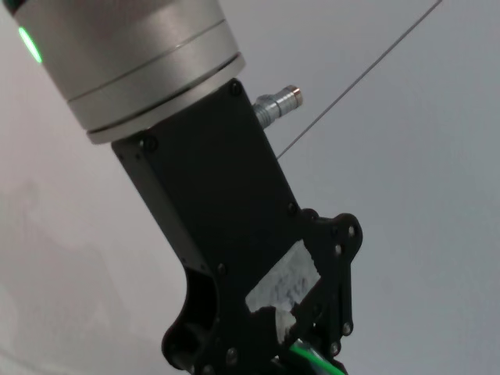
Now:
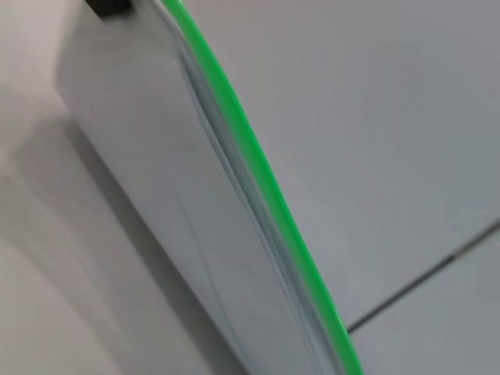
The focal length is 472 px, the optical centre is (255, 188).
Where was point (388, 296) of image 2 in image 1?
out of view
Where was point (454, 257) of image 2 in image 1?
out of view
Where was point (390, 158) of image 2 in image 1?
out of view
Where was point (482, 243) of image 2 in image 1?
out of view
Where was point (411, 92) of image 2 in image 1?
out of view
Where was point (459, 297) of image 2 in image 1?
out of view
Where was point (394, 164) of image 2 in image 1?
out of view
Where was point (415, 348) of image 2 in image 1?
out of view
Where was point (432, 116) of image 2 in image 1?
out of view
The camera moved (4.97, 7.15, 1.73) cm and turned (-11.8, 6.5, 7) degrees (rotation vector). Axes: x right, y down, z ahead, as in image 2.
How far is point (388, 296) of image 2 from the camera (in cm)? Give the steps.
Same point in image 1: out of view, so can't triangulate
Estimated depth ~ 37.5 cm
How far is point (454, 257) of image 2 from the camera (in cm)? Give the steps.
Same point in image 1: out of view, so can't triangulate
Estimated depth ~ 35.7 cm
